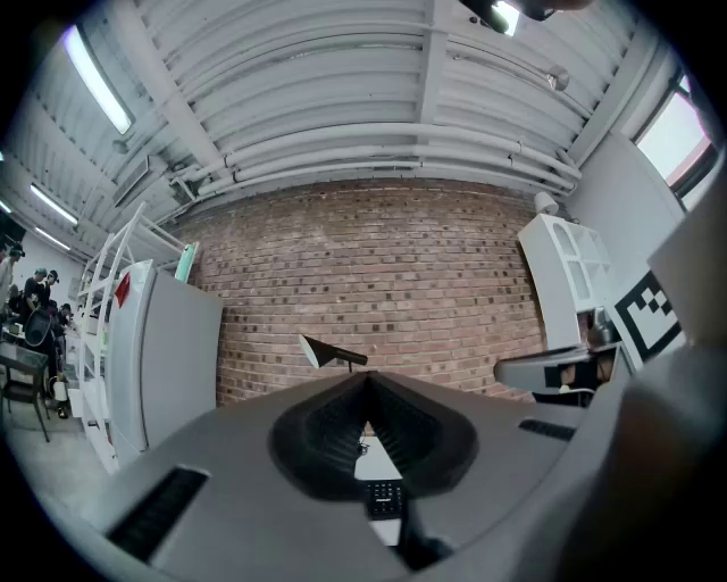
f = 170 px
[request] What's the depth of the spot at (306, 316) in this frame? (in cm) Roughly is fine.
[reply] 95cm.
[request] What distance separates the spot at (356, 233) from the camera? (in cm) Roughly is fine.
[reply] 111cm.
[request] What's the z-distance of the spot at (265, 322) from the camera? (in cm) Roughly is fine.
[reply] 94cm.
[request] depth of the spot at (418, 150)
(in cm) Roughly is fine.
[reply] 102cm.
